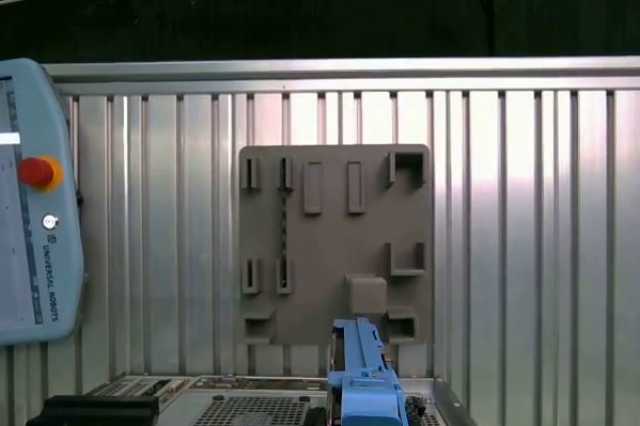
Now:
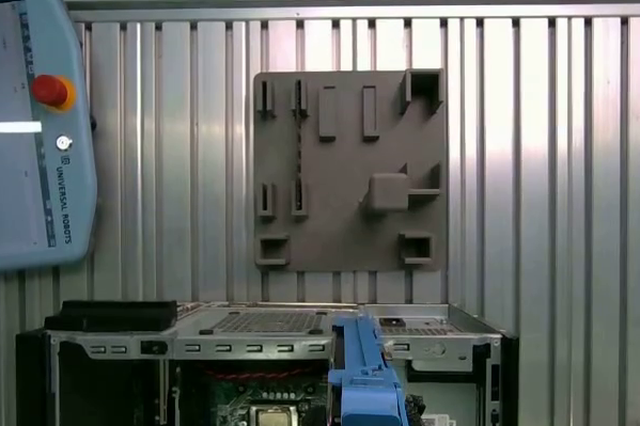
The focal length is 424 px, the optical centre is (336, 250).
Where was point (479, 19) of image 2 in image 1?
[465, 92]
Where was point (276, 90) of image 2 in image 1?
[261, 164]
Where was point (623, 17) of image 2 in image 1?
[609, 90]
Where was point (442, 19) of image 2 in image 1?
[428, 91]
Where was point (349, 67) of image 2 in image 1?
[335, 140]
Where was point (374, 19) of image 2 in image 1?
[360, 92]
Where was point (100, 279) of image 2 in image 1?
[89, 349]
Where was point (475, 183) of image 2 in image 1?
[461, 259]
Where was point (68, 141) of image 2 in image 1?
[54, 219]
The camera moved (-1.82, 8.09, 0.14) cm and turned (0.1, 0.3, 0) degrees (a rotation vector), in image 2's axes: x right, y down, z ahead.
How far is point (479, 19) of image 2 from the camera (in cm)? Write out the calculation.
Same point in image 1: (465, 92)
Lens distortion: small
Without the rotation = (465, 92) rotated by (-0.1, -0.3, 0) degrees = (462, 93)
Parallax in y = 93 - 19 = 74 px
Pixels from centre = 93 - 250 = -157 px
Depth = (focal length × move down - pixels from centre × move ahead) / parallax = (424 × 8.09 - (-157) × 0.14) / 74 = (3430.16 - (-21.98)) / 74 = 3452.14 / 74 = 46.7 cm
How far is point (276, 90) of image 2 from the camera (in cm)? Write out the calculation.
Same point in image 1: (261, 164)
Lens distortion: small
Without the rotation = (261, 164) rotated by (-0.1, -0.3, 0) degrees = (259, 165)
Parallax in y = 165 - 90 = 75 px
Pixels from centre = 165 - 250 = -85 px
Depth = (focal length × move down - pixels from centre × move ahead) / parallax = (424 × 8.09 - (-85) × 0.14) / 75 = (3430.16 - (-11.9)) / 75 = 3442.06 / 75 = 45.9 cm
